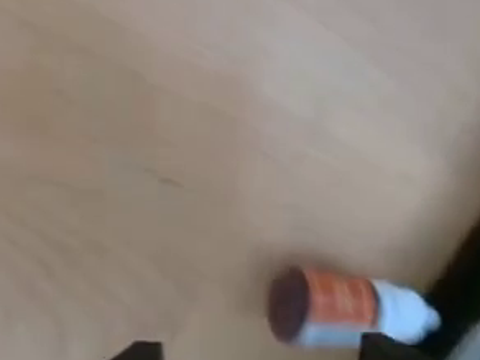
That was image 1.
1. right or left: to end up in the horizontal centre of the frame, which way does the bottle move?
left
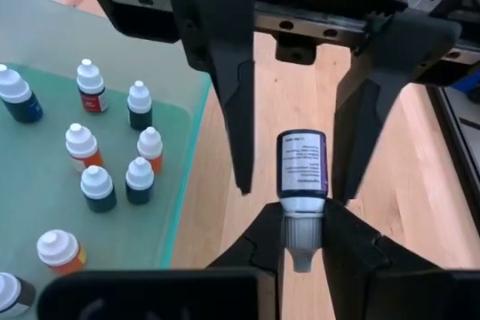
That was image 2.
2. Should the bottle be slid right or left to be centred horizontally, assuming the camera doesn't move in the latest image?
right
